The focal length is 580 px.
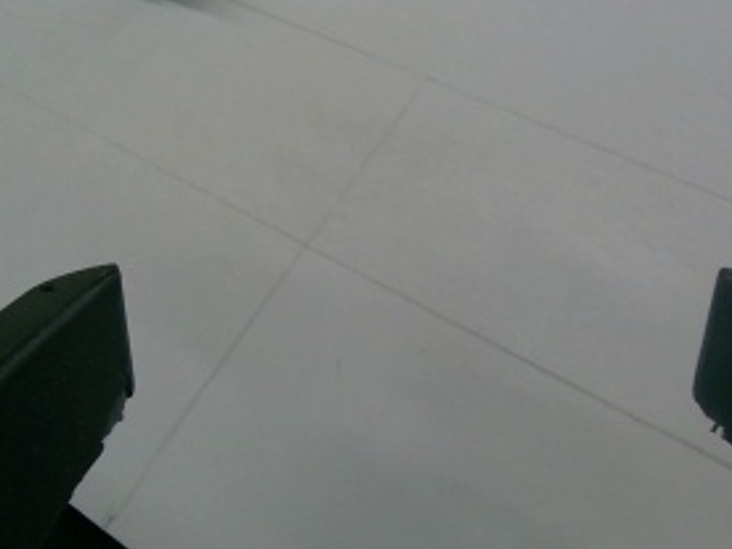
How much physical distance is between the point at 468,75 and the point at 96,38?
0.554ft

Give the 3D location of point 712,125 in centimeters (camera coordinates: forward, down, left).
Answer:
(22.7, -5.9, -13.7)

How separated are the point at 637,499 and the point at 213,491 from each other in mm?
125

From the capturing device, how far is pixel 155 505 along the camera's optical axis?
0.173m

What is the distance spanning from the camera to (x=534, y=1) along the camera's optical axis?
10.24 inches

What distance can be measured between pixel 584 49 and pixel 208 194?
0.171m

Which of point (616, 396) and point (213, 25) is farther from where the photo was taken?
point (213, 25)

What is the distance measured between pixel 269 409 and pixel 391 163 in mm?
103

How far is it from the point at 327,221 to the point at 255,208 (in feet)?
0.091

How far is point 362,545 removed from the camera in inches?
6.57

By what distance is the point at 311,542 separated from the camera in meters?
0.168

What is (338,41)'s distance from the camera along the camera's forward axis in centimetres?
25.2

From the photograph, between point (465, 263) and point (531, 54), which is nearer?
point (465, 263)

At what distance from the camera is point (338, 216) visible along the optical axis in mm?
213

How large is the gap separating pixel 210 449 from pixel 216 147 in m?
0.117

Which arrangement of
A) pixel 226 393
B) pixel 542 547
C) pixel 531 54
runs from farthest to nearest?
pixel 531 54 > pixel 226 393 > pixel 542 547

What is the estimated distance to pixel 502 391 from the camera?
18.5 cm

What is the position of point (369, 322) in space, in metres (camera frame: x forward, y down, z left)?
(0.195, 0.016, -0.001)

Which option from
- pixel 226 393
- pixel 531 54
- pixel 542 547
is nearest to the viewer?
pixel 542 547

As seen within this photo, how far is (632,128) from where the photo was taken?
8.94 inches

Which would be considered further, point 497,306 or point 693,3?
point 693,3

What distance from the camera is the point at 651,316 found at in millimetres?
194

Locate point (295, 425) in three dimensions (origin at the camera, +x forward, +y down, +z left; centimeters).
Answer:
(18.2, 4.7, 2.2)
